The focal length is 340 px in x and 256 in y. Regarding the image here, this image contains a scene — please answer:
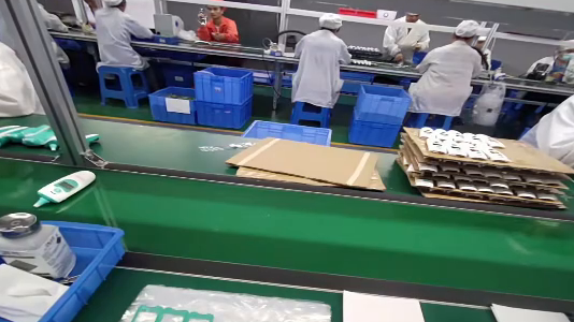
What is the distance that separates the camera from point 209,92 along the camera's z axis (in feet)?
10.221

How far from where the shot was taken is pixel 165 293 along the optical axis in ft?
1.279

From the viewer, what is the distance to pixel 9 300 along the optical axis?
37.2 centimetres

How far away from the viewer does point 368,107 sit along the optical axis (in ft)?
9.452

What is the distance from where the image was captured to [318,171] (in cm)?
83.9

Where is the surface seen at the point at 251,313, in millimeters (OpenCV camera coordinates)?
(-43, 249, 372)

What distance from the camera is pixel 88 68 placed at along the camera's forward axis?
460.8 centimetres

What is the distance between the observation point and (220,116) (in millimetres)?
3199

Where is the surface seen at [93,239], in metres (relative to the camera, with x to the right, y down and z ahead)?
(-0.277, 0.152, 0.471)

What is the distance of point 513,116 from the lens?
4.623 metres

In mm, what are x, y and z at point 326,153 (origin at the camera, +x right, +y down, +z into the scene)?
(114, -22, 971)

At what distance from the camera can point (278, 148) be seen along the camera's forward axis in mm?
970
